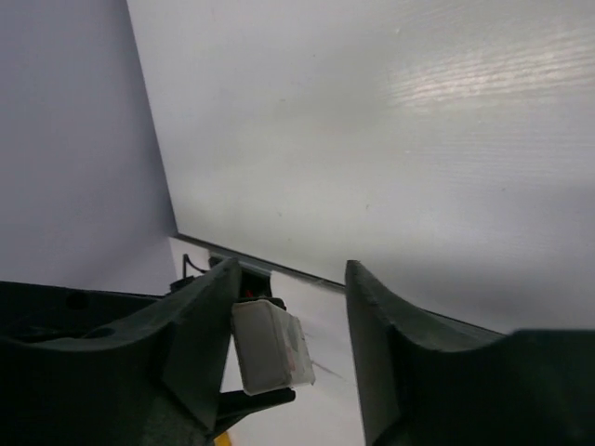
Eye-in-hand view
Query: Locate the table with one point.
Result: (x=464, y=83)
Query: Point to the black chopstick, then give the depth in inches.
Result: not in frame
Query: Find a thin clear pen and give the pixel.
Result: not in frame
